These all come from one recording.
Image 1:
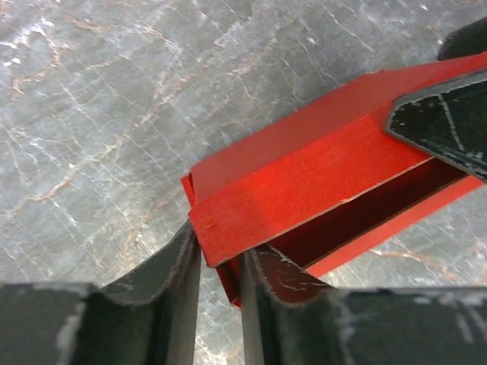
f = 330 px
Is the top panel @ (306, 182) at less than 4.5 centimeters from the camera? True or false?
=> false
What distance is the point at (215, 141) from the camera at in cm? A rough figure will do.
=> 20
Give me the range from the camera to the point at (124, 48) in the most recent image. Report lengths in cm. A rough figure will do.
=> 20
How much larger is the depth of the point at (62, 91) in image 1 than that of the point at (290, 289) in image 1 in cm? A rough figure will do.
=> 12
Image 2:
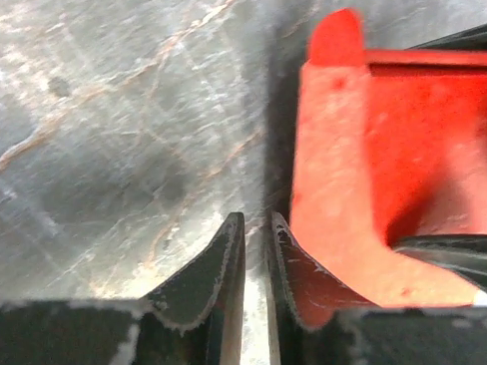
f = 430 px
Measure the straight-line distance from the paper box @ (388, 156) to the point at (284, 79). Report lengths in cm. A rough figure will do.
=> 5
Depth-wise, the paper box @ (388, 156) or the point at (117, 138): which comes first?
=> point at (117, 138)
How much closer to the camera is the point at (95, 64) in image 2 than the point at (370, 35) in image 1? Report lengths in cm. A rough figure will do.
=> 10
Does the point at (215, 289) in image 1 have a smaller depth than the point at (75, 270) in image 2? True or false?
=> false
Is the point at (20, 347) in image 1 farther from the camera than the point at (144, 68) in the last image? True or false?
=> false
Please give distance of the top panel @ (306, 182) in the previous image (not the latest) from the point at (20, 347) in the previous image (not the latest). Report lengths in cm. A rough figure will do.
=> 9
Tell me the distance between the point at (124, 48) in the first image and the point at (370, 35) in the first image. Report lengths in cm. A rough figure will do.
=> 15
